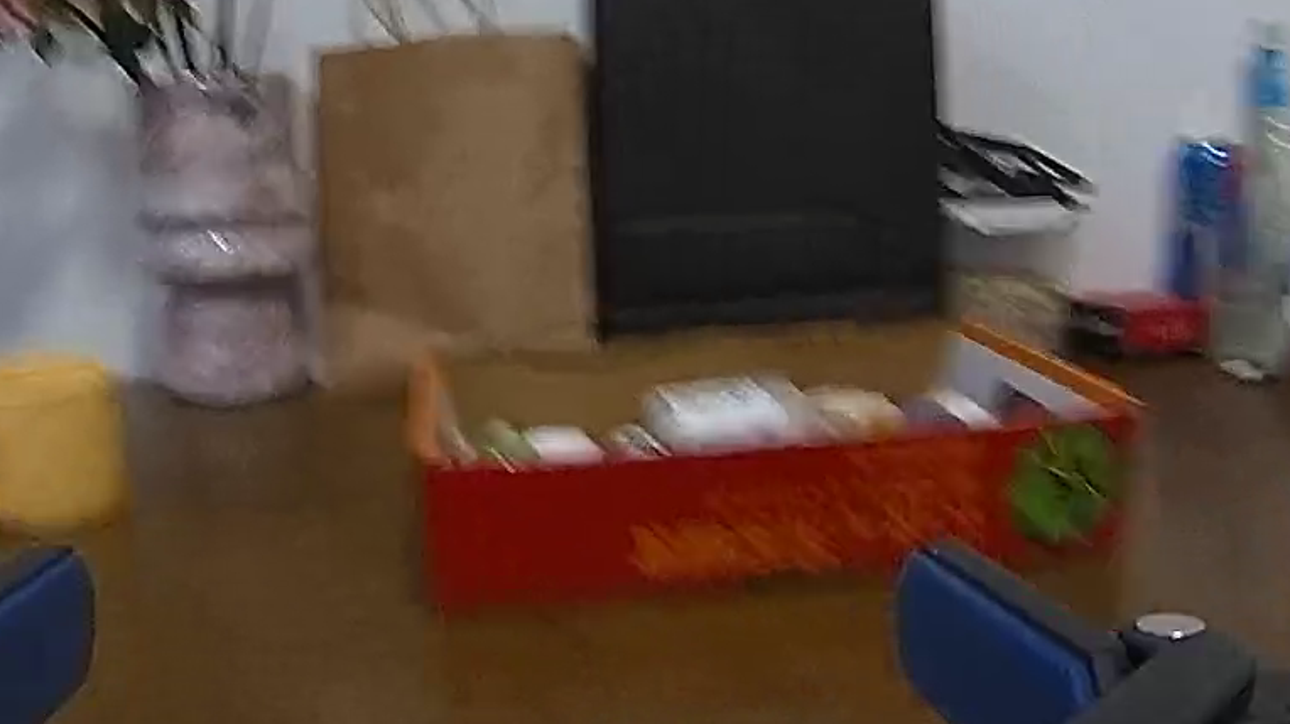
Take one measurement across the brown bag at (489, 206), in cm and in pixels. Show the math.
Actual size ≈ 20.5 cm
Edge pixels: (319, 214), (586, 202)
Size in pixels = √((586 − 319)² + (214 − 202)²) = 267 px
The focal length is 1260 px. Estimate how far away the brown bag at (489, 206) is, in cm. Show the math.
Depth = focal length × actual size ÷ size in pixels = 1260 × 20.5 ÷ 267 = 96.7 cm
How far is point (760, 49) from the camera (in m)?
0.872
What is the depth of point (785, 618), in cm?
49.4
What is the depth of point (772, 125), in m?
0.875
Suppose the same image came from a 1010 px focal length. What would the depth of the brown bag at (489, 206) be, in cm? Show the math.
Depth = focal length × actual size ÷ size in pixels = 1010 × 20.5 ÷ 267 = 77.5 cm
